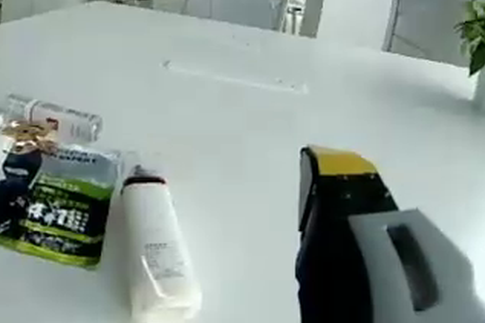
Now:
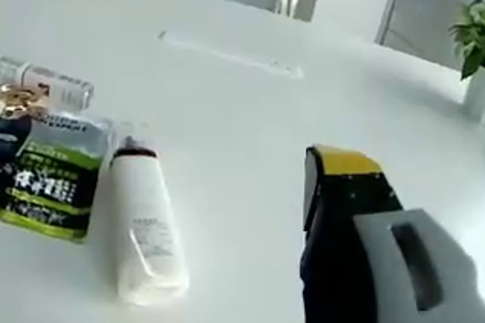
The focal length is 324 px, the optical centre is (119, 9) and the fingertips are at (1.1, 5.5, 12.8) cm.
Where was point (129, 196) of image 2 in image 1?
[139, 222]
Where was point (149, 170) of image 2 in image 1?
[158, 197]
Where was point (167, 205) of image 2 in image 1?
[177, 229]
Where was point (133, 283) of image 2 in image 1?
[146, 305]
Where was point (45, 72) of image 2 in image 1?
[52, 107]
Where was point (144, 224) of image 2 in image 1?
[155, 248]
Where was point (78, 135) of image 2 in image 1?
[88, 167]
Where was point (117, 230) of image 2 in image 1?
[128, 255]
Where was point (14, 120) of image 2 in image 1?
[25, 154]
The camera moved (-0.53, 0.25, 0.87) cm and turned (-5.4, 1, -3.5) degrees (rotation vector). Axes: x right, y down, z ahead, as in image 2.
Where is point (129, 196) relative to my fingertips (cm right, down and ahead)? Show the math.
Match in image 1: (139, 222)
Lens distortion: too large to triangulate
Depth ≈ 19.5 cm
Right of the camera ≈ 0.7 cm
Down from the camera ≈ 12.8 cm
Offset = (right, down, depth) - fingertips = (0.7, 12.8, 19.5) - (1.1, 5.5, 12.8) = (-0.4, 7.3, 6.7) cm
Would closing now pinch that exact spot? no
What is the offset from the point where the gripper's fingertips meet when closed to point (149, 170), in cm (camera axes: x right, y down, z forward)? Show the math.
Match in image 1: (158, 197)
Lens distortion: too large to triangulate
Depth ≈ 22.1 cm
Right of the camera ≈ 2.2 cm
Down from the camera ≈ 12.1 cm
Offset = (right, down, depth) - fingertips = (2.2, 12.1, 22.1) - (1.1, 5.5, 12.8) = (1.1, 6.6, 9.3) cm
Would closing now pinch that exact spot? no
